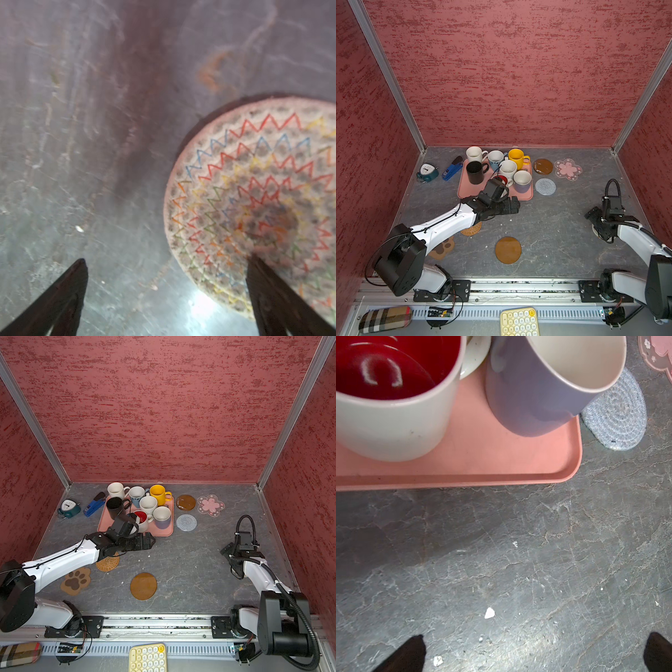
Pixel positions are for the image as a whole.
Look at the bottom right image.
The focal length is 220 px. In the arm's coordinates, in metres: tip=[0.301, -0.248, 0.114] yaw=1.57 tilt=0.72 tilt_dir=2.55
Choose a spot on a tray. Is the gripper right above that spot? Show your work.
Tray: pixel (460, 469)
Going straight down, the gripper lands at: (476, 597)
Offset right in the picture ≈ -0.017 m
Offset up in the picture ≈ 0.100 m
Picture right, in the arm's axes = (cos(yaw), sin(yaw)) = (cos(1.57), sin(1.57)) = (0.001, 1.000)
Picture up, in the arm's axes = (-sin(yaw), cos(yaw)) = (-1.000, 0.001)
Move = offset right × picture right + offset up × picture up = -0.017 × (0.001, 1.000) + 0.100 × (-1.000, 0.001) = (-0.100, -0.017) m
New position = tip + move = (0.301, -0.248) + (-0.100, -0.017) = (0.201, -0.265) m
Length of the move = √((-0.100)² + (-0.017)²) = 0.101 m
Lined up (within 0.02 m)? 0.101 ≥ 0.02, so no
